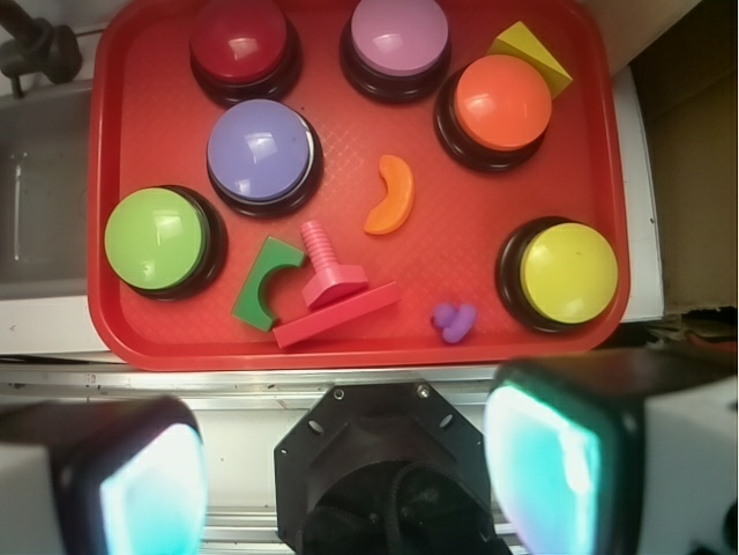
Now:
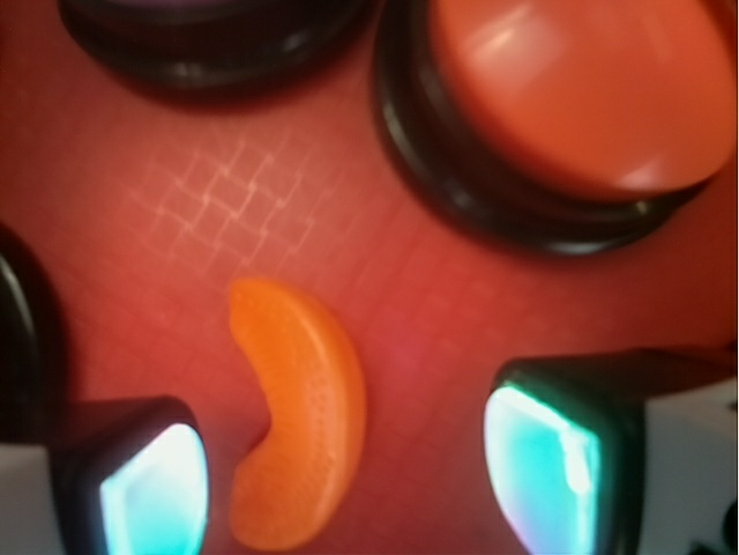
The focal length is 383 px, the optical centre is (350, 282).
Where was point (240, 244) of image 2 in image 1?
[389, 147]
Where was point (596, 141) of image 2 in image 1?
[495, 132]
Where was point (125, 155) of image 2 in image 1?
[358, 112]
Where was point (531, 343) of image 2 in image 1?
[475, 198]
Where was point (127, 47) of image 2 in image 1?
[372, 80]
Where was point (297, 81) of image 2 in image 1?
[417, 101]
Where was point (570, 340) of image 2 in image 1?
[488, 200]
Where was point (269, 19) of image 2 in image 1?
[417, 83]
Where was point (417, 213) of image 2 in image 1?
[446, 150]
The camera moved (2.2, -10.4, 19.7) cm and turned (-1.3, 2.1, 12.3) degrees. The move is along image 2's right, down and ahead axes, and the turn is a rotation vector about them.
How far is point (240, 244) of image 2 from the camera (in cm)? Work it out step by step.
In image 1: (389, 147)
Lens distortion: small
With the camera's turn undone = (389, 147) rotated by (1.3, -2.1, -12.3) degrees = (344, 134)
Shift in y = 134 - 244 = -110 px
Pixels from centre = 134 - 282 = -148 px
Depth = (focal length × move down - pixels from centre × move ahead) / shift = (383 × (-10.4) - (-148) × 19.7) / (-110) = (-3983.2 - (-2915.6)) / (-110) = -1067.6 / (-110) = 9.7 cm
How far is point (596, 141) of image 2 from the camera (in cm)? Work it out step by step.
In image 1: (495, 132)
Lens distortion: too large to triangulate
Depth ≈ 6.5 cm
